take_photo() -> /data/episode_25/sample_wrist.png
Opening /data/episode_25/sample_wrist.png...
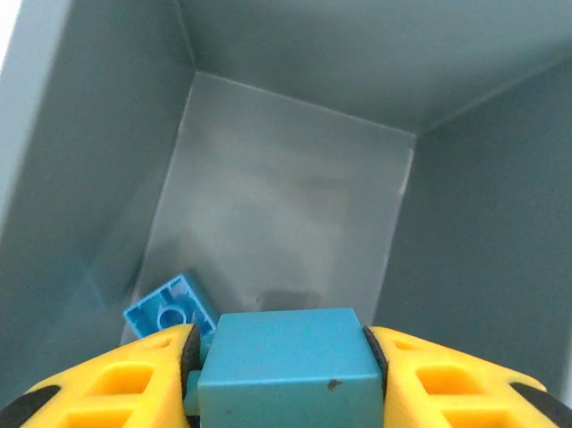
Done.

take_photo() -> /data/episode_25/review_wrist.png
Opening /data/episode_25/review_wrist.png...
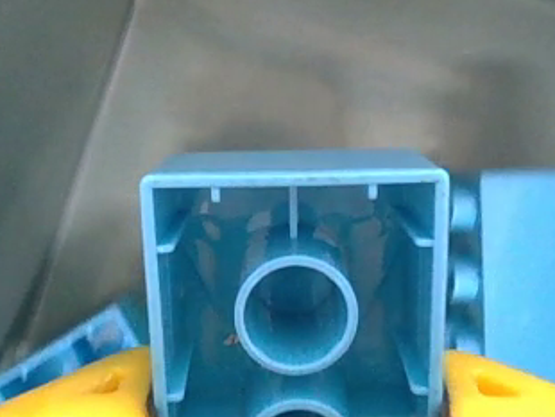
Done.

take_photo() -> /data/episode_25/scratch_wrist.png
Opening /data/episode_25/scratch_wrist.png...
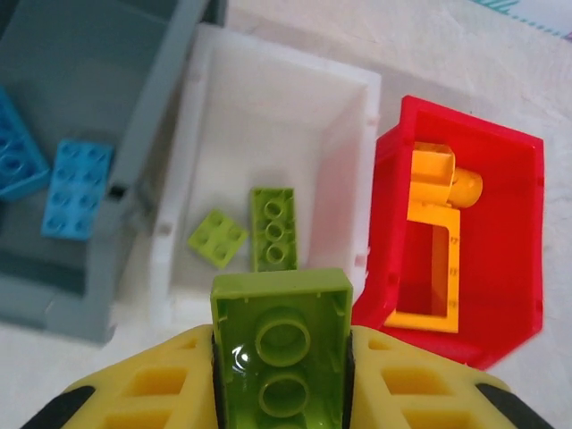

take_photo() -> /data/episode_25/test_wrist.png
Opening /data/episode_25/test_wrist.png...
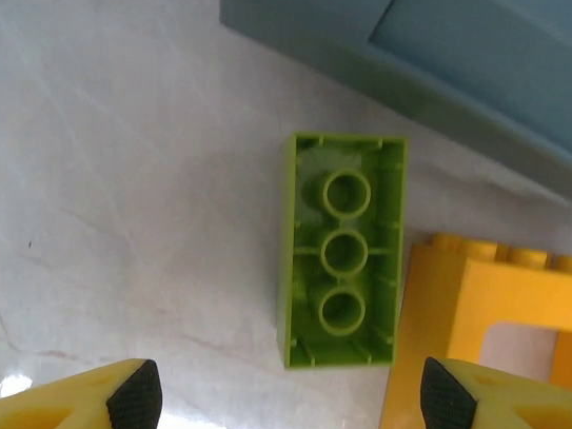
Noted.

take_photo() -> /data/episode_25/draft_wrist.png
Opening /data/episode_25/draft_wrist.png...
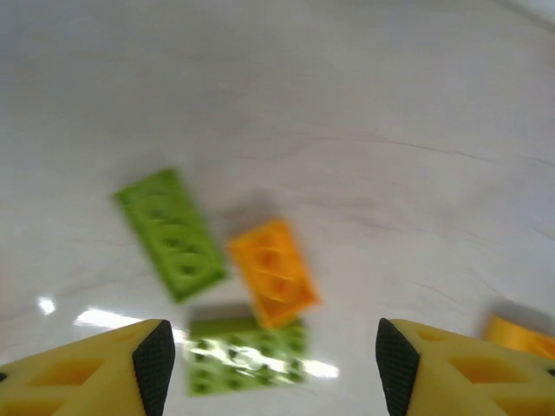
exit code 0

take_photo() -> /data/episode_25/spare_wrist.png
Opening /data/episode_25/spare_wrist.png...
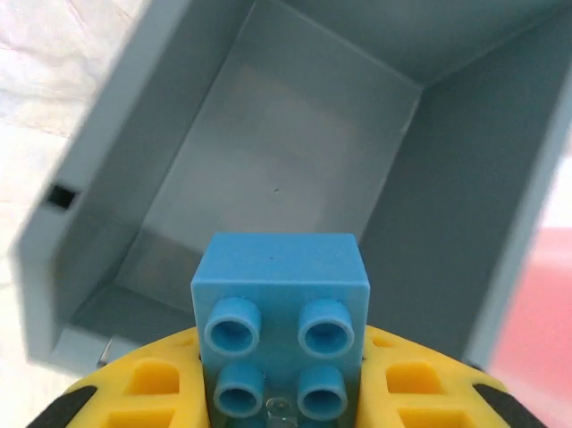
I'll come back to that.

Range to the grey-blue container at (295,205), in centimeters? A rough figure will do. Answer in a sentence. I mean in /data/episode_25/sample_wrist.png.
The z-distance from the camera to the grey-blue container at (295,205) is 19 cm.

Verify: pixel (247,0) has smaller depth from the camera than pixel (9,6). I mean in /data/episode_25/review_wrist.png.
no

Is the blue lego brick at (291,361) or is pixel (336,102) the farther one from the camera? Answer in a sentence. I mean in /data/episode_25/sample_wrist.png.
Out of the blue lego brick at (291,361) and pixel (336,102), the one further from the camera is pixel (336,102).

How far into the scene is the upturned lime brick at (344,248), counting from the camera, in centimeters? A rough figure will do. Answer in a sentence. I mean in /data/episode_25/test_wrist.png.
Along the camera's viewing axis, the upturned lime brick at (344,248) is 12 cm out.

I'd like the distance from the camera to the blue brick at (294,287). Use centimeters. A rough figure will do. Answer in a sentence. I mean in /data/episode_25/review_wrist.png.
The camera sees the blue brick at (294,287) at a depth of 8 cm.

